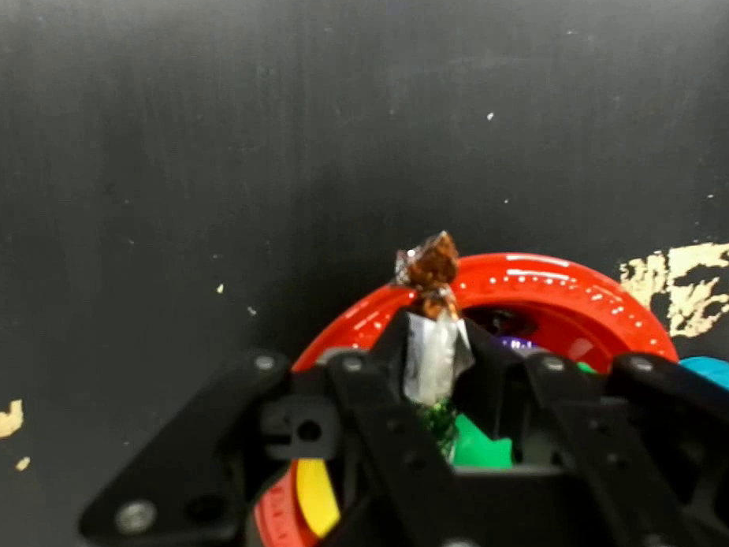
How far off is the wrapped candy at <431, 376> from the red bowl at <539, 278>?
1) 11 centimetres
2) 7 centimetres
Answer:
1) 11 centimetres
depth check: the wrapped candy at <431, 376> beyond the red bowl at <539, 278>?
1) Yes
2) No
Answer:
2) No
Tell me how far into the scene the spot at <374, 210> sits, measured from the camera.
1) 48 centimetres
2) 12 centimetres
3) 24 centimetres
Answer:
3) 24 centimetres
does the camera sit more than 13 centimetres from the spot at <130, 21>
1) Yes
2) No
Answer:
1) Yes
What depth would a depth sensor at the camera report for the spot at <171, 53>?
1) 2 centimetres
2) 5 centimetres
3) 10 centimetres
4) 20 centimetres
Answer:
4) 20 centimetres
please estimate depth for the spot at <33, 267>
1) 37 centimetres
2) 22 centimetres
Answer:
2) 22 centimetres
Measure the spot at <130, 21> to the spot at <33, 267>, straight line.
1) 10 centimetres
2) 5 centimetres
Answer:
1) 10 centimetres
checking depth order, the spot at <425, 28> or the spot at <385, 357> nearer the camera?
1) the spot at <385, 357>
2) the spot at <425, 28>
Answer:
1) the spot at <385, 357>
